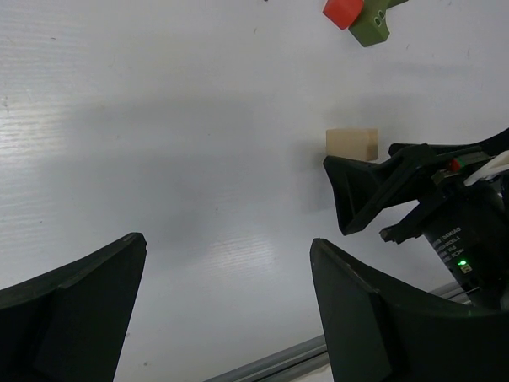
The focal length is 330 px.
distance gripper fingertips→the green block at (369, 29)?
A) 603 mm B) 299 mm C) 148 mm
B) 299 mm
How far do the arm's fingertips sit from the narrow pale tan block at (349, 142)?
A) 230 mm B) 358 mm C) 869 mm D) 558 mm
A) 230 mm
